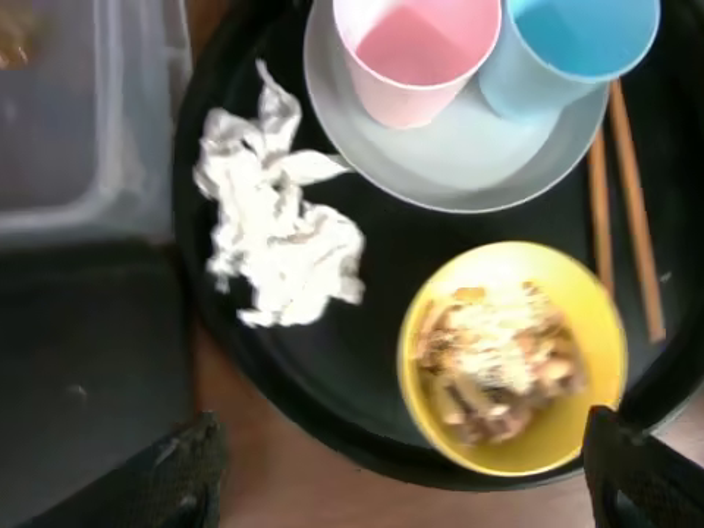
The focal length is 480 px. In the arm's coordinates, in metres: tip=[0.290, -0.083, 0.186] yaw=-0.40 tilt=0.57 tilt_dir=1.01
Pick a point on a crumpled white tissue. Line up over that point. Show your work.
Crumpled white tissue: at (279, 233)
Going straight down, the gripper lands at: (374, 354)
Gap right in the image ≈ -0.054 m
Gap up in the image ≈ 0.067 m
Image right, in the arm's axes = (cos(yaw), sin(yaw)) = (cos(-0.40), sin(-0.40)) = (0.921, -0.389)
Image up, in the arm's axes = (-sin(yaw), cos(yaw)) = (0.389, 0.921)
Move = gap right × image right + gap up × image up = -0.054 × (0.921, -0.389) + 0.067 × (0.389, 0.921) = (-0.024, 0.083) m
Goal = tip + move = (0.290, -0.083) + (-0.024, 0.083) = (0.266, 0.000) m
Distance to move = √((-0.024)² + 0.083²) = 0.086 m
Already lined up (within 0.02 m)? 0.086 ≥ 0.02, so no
